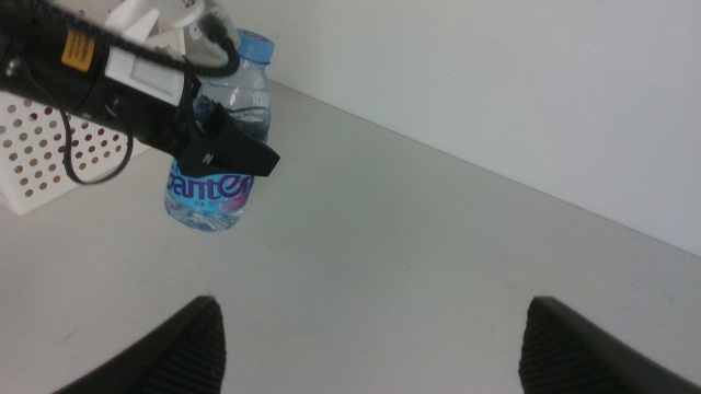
Input: What side-to-side motion aligns the claw with the bottle at (205,200) in inches?
Output: Left by 4.8 inches.
Input: how far do the fingers have to go forward to get to the bottle at (205,200)
[inches]
Output: 10.3 inches.
